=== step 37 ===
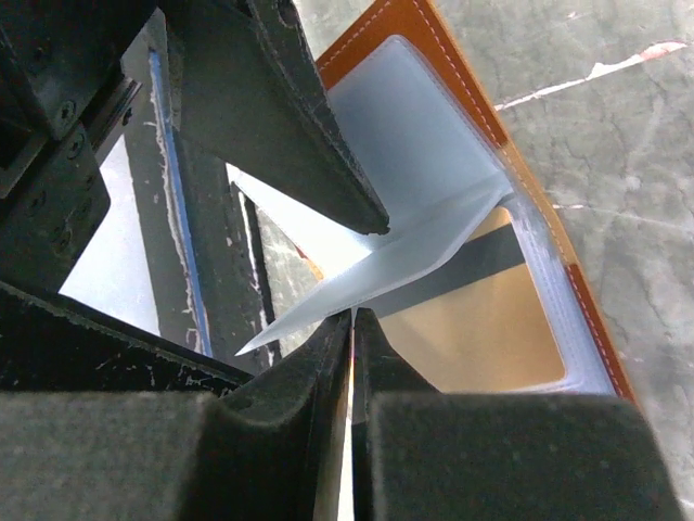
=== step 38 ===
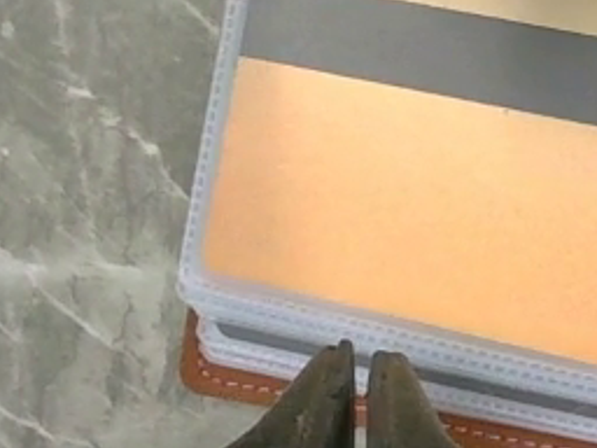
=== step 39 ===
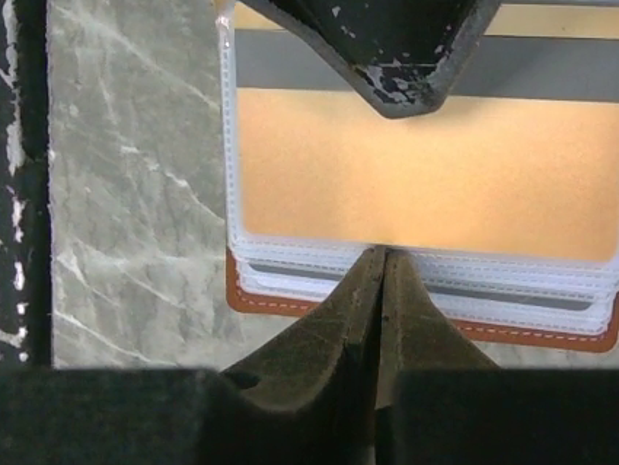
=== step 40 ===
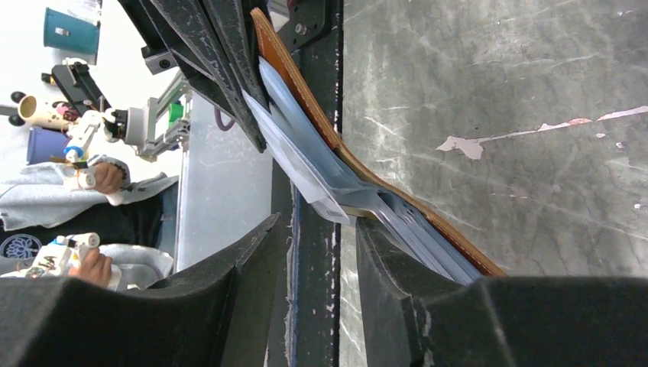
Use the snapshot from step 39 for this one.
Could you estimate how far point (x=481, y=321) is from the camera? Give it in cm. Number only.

15

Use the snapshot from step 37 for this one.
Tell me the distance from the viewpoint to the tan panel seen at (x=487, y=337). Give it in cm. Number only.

14

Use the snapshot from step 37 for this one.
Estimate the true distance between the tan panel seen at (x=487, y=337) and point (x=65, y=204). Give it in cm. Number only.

12

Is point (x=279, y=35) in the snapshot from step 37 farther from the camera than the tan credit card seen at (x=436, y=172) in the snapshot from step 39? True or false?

False.

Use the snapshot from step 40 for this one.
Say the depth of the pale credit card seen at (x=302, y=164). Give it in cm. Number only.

13

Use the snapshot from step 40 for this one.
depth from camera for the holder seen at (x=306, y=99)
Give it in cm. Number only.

12

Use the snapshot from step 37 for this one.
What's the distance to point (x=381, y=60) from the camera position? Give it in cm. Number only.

13

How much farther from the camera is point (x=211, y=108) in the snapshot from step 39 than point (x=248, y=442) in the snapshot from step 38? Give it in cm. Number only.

6

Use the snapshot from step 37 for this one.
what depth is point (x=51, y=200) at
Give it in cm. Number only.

11

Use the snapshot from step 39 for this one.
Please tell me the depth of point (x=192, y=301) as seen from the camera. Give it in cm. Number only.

19

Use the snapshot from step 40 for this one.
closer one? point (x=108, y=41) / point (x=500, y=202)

point (x=500, y=202)

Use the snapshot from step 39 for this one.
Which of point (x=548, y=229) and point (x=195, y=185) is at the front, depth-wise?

point (x=548, y=229)

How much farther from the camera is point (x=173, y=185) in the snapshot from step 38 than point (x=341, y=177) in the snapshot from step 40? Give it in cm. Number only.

6

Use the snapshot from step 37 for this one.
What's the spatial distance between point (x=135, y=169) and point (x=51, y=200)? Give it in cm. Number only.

24

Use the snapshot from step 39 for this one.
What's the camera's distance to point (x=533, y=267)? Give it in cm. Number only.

14

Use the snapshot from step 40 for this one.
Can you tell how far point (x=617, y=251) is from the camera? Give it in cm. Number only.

15

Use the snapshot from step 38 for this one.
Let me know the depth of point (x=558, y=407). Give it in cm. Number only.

16

